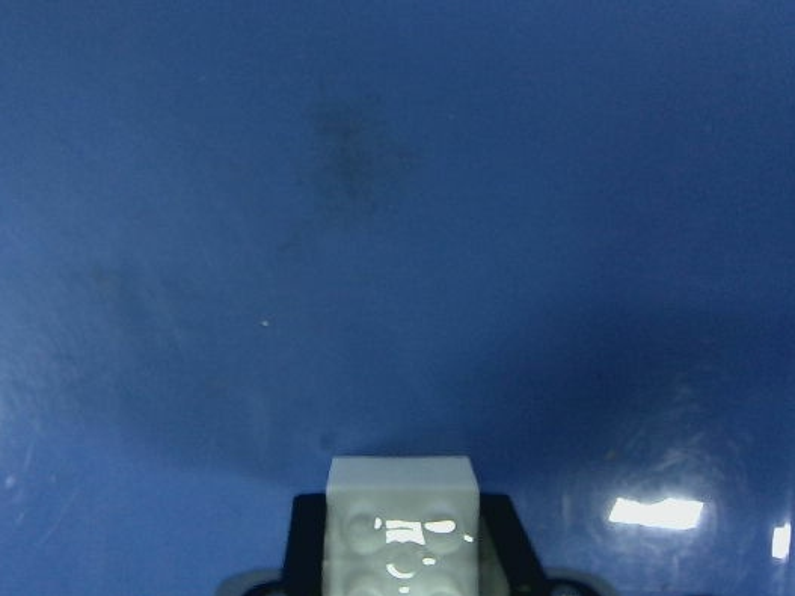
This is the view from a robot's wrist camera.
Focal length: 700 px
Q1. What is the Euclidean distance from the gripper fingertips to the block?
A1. 0.8 in

